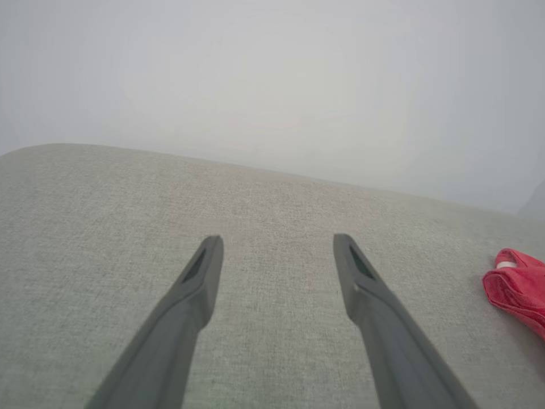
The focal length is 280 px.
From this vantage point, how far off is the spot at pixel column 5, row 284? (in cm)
19.7
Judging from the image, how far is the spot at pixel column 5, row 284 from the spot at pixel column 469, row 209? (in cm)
54.1
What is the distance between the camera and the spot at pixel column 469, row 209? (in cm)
41.6
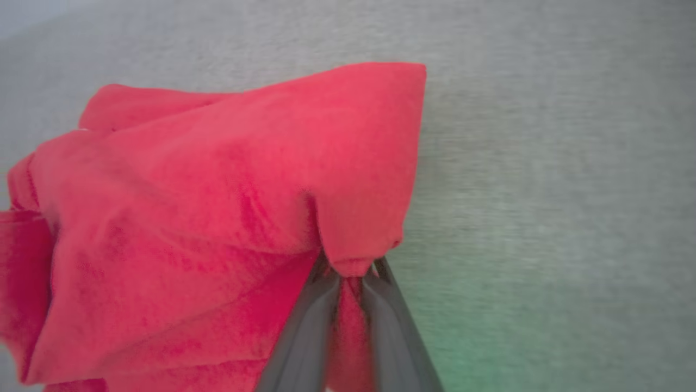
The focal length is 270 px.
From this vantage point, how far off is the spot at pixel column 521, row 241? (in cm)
11.6
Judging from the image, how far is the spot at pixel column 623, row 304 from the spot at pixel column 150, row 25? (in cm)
34.6
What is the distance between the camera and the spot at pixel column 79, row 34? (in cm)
24.1
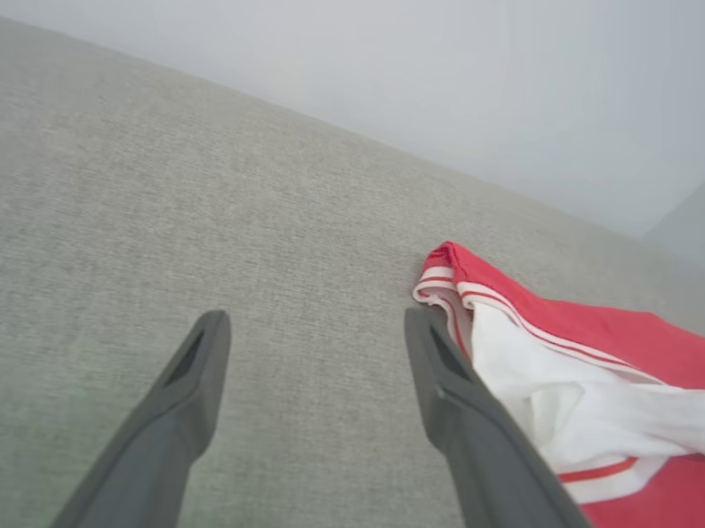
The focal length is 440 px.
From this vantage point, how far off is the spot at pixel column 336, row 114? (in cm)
58.8
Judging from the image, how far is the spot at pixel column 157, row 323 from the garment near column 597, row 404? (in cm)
19.5
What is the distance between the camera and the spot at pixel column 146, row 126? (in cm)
27.3
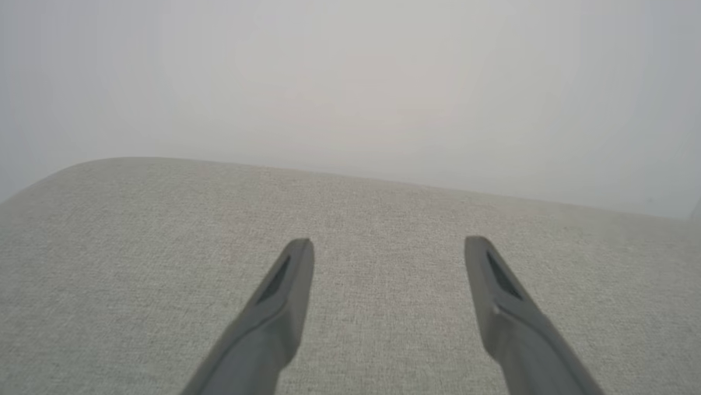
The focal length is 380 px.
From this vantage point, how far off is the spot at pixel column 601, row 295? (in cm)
30.4
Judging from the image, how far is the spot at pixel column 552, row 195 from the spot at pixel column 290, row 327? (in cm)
72.1
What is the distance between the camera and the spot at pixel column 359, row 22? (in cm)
56.6
